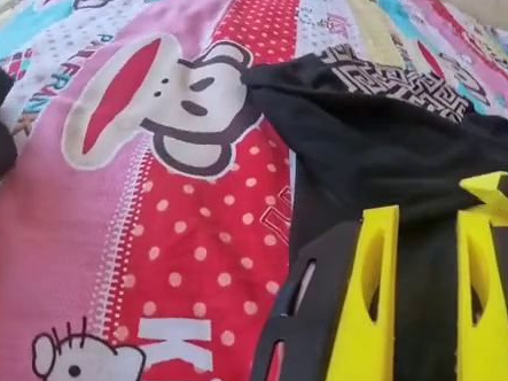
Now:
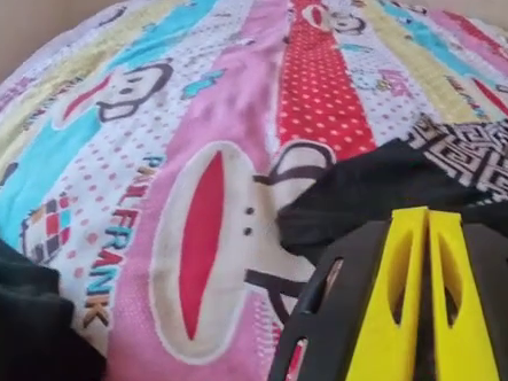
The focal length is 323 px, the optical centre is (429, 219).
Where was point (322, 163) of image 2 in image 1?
[240, 60]
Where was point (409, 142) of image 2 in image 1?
[322, 58]
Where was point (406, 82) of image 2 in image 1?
[348, 26]
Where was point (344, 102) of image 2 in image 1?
[281, 27]
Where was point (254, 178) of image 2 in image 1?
[179, 61]
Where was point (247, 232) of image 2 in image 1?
[157, 94]
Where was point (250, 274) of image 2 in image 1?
[146, 122]
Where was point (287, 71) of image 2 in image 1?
out of view
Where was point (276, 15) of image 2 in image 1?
out of view
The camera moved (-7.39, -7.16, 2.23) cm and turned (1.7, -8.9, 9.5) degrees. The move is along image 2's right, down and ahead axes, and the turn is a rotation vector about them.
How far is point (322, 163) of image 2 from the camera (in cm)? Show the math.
In image 1: (240, 60)
Lens distortion: too large to triangulate
Depth ~ 29.1 cm
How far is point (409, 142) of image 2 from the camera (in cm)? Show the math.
In image 1: (322, 58)
Lens distortion: too large to triangulate
Depth ~ 31.8 cm
